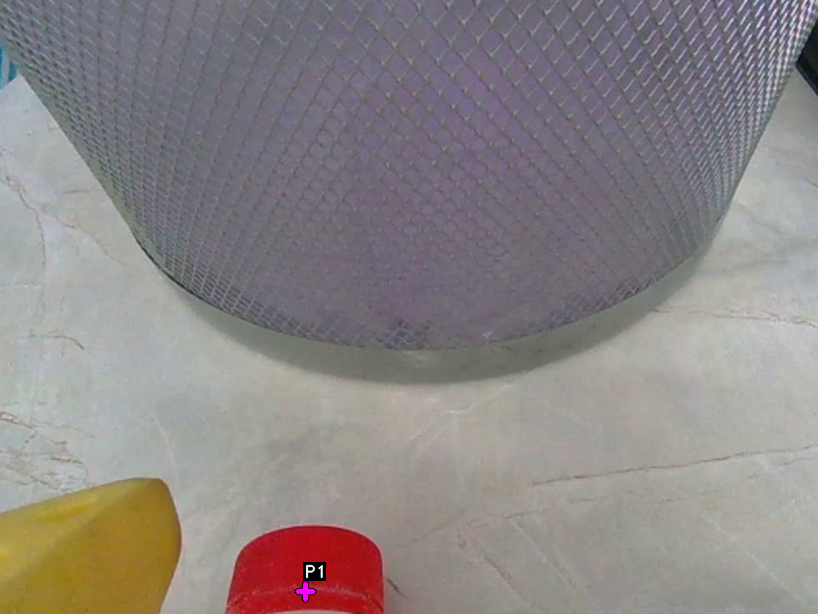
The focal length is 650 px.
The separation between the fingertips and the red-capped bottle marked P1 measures 2 inches.
